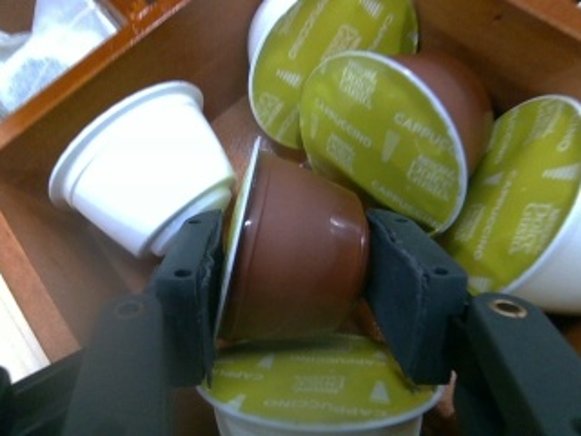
Order the point at 60,351 and the point at 106,186 by distance to the camera: which is closest?
Answer: the point at 60,351
Can you see whether the point at 289,389 or the point at 153,102 is farther from the camera?
Answer: the point at 153,102
What's the distance to the point at 75,295 from the camera position?
Answer: roughly 9.0 cm
